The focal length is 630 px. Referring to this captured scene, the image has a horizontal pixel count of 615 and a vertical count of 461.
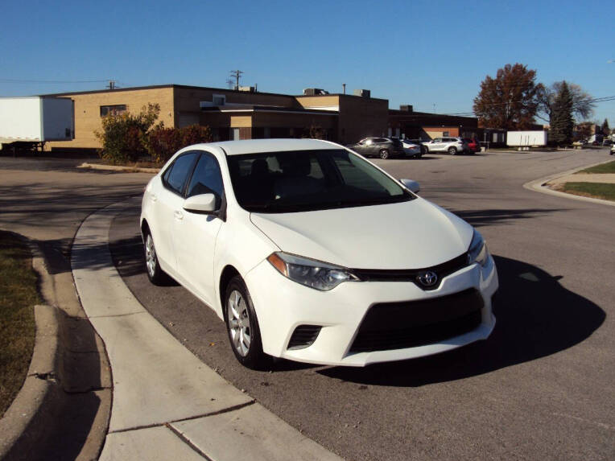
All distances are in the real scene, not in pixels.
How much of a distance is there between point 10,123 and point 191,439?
4102 cm

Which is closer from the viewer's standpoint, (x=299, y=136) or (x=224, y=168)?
(x=224, y=168)

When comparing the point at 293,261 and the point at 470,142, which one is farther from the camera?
the point at 470,142

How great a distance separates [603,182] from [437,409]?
21875 mm

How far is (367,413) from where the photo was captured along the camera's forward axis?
12.5 feet

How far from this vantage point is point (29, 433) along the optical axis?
3443mm

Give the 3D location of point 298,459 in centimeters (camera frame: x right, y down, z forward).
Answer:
(-5, 122, 333)

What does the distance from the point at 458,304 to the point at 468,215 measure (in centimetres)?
884

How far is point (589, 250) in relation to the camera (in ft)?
28.5

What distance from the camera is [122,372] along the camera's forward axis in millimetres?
4556

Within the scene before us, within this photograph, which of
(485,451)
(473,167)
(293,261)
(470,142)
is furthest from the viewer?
(470,142)

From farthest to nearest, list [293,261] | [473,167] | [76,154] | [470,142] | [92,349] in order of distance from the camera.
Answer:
[470,142] > [76,154] > [473,167] > [92,349] > [293,261]

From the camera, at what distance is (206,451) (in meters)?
3.43

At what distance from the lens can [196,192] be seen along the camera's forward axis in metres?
5.61

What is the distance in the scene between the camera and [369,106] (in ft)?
184

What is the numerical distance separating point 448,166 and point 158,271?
98.2 ft

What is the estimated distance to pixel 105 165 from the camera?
1070 inches

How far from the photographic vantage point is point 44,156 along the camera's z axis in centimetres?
3913

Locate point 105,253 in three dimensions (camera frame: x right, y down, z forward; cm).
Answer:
(-276, 32, 857)

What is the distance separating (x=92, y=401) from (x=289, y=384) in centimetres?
129

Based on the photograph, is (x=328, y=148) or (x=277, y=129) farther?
(x=277, y=129)

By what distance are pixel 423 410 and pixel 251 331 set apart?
1.24 meters

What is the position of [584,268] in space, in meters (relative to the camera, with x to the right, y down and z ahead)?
(3.33, 0.46, 7.51)
